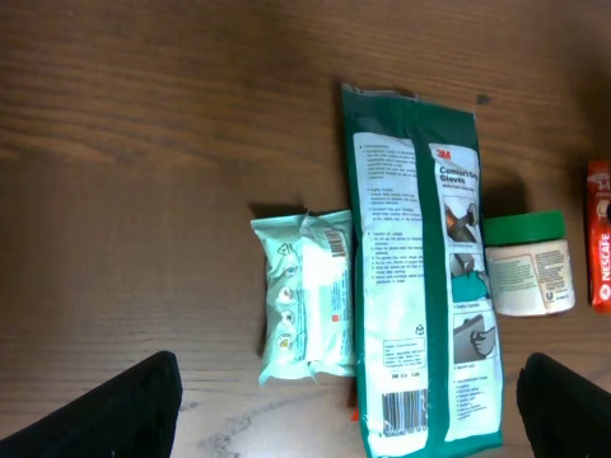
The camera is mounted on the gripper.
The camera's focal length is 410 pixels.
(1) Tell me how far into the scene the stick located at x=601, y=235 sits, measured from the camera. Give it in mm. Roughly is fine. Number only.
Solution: 373
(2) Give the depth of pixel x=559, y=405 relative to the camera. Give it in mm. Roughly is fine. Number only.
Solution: 74
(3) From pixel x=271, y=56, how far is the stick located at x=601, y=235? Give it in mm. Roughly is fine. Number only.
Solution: 349
